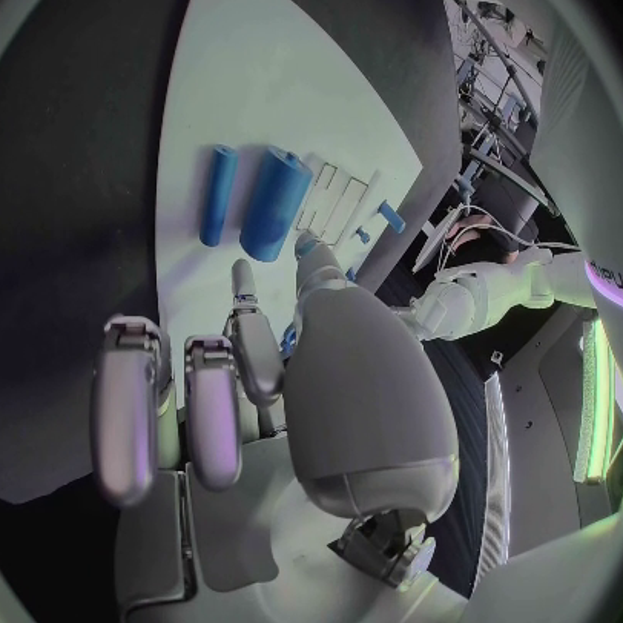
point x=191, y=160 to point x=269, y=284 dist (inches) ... 6
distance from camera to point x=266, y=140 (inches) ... 4
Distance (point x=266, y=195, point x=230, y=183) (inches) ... 1
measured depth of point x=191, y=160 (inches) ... 3
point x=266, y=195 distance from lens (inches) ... 5
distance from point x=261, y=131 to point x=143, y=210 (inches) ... 3
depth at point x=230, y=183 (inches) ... 4
